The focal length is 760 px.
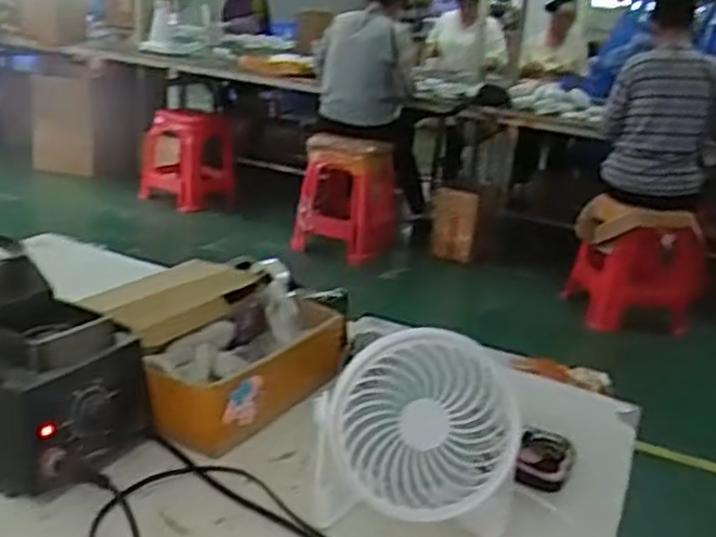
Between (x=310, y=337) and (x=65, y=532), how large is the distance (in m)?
0.260

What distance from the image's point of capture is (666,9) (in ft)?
6.267

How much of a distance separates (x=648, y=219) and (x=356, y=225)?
101.8 centimetres

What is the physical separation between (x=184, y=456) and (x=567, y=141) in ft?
8.184

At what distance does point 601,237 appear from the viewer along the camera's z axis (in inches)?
87.66

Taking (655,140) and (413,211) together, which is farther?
(413,211)

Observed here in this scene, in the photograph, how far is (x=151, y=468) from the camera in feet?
1.917

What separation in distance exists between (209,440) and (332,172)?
2.185 meters

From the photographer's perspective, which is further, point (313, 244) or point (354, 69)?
point (313, 244)

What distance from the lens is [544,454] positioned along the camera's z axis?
63.3 centimetres

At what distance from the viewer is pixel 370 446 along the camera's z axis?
0.514m

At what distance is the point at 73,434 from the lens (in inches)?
21.34

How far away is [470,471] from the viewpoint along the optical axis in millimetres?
517

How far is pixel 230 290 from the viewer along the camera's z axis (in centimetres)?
70.5

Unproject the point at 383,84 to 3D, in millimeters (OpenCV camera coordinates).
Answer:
(84, -596, 2477)

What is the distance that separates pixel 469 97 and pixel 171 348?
2.034 metres

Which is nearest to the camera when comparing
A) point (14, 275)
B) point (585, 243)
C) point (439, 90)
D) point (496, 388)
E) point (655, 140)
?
point (496, 388)

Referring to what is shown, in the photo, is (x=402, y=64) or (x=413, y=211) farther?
(x=413, y=211)

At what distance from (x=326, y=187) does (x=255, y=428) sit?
7.089ft

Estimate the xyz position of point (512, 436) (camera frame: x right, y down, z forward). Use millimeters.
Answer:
(103, 112, 509)

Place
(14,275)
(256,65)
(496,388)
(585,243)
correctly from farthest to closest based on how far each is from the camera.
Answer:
(256,65) > (585,243) > (14,275) > (496,388)

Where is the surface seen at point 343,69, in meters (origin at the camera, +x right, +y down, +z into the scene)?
(-0.046, -0.651, 2.498)

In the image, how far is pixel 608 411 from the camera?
73.7 cm
